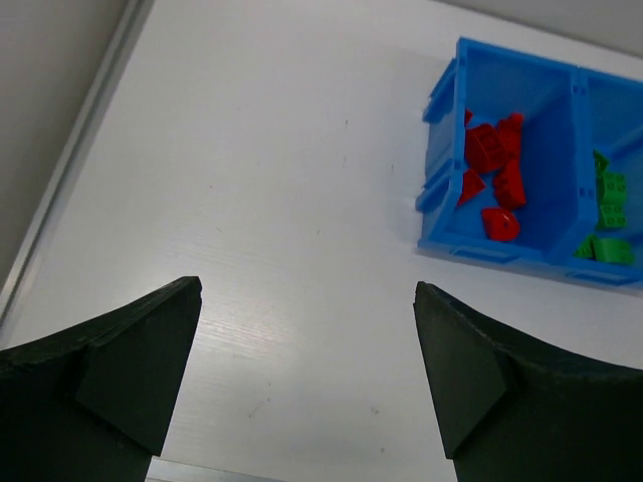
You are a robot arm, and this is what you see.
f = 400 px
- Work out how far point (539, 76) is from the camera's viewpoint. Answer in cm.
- 47.8 cm
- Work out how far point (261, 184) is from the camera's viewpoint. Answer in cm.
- 48.6 cm
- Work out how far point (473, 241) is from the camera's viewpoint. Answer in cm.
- 44.2 cm
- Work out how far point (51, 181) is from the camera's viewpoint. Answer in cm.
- 46.4 cm
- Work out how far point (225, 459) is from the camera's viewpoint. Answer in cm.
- 39.5 cm
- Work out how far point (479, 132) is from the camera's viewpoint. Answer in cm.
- 51.2 cm
